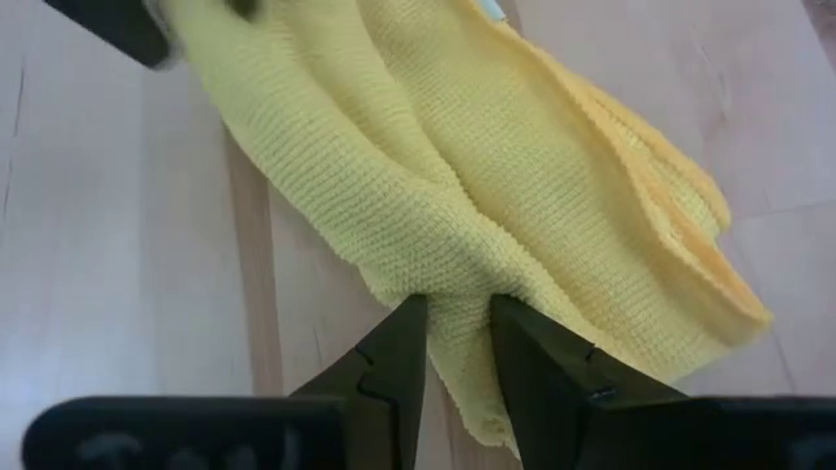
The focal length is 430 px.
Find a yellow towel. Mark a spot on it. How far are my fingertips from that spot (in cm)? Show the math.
Where the fingertips would meet: at (459, 309), depth ≈ 10.9 cm
Yellow towel: at (480, 180), depth ≈ 11.6 cm
Ahead = object depth - fingertip depth = 11.6 - 10.9 = 0.7 cm
Right of the fingertips ≈ 0.6 cm
Down from the fingertips ≈ -3.4 cm
Straight-line distance = sqrt(ahead^2 + right^2 + down^2) = sqrt(0.7^2 + 0.6^2 + (-3.4)^2) = 3.5 cm
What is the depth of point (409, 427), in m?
0.069
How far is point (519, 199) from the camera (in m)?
0.114
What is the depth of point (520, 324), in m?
0.086
